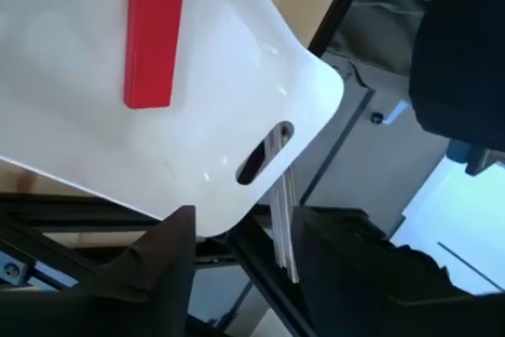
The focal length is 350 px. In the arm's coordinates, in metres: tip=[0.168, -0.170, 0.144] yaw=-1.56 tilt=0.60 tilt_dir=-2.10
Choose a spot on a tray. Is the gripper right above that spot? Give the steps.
Tray: at (31, 106)
Where the gripper would land: (101, 58)
Gap right in the picture ≈ -0.049 m
Gap up in the picture ≈ -0.021 m
Picture right, in the arm's axes = (cos(yaw), sin(yaw)) = (cos(-1.56), sin(-1.56)) = (0.011, -1.000)
Picture up, in the arm's axes = (-sin(yaw), cos(yaw)) = (1.000, 0.011)
Move = gap right * picture right + gap up * picture up = -0.049 * (0.011, -1.000) + (-0.021) * (1.000, 0.011) = (-0.022, 0.049) m
Goal = tip + move = (0.168, -0.170) + (-0.022, 0.049) = (0.146, -0.121) m
Distance to move = sqrt((-0.022)^2 + 0.049^2) = 0.054 m
Lined up (within 0.02 m)? 0.054 >= 0.02, so no
